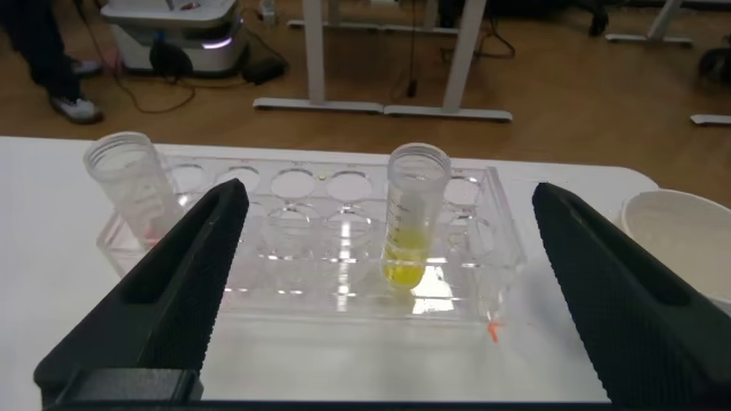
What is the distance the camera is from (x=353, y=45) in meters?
2.19

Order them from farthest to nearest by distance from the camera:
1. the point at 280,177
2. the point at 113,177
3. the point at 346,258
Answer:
the point at 280,177 > the point at 346,258 > the point at 113,177

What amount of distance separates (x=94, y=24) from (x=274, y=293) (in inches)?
111.02

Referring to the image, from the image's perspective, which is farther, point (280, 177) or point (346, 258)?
point (280, 177)

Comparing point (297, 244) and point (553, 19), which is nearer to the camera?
point (297, 244)

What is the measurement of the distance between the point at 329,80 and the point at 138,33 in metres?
0.91

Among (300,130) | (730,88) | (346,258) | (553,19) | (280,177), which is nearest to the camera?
(346,258)

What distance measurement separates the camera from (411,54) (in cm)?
211.0

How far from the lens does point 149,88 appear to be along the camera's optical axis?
1.78 metres

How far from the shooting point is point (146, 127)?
61.72 inches

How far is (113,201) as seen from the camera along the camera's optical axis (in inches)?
7.44

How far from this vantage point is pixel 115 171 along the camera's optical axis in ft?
0.57

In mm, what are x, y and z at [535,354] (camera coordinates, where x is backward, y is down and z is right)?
(-242, 95, 113)

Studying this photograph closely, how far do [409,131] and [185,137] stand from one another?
94.0cm

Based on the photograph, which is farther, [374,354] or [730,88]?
[730,88]

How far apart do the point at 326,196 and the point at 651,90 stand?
7.880ft

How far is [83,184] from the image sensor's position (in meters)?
0.33

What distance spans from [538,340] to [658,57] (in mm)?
2807

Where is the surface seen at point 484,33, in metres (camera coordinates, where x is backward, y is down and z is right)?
(-2.377, -1.136, 0.789)

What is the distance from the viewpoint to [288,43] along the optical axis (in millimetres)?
2166

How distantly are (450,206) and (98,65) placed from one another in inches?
89.48

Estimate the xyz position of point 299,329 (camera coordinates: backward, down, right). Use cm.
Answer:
(-24.8, 8.0, -4.2)

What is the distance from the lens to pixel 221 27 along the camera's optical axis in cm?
176.4
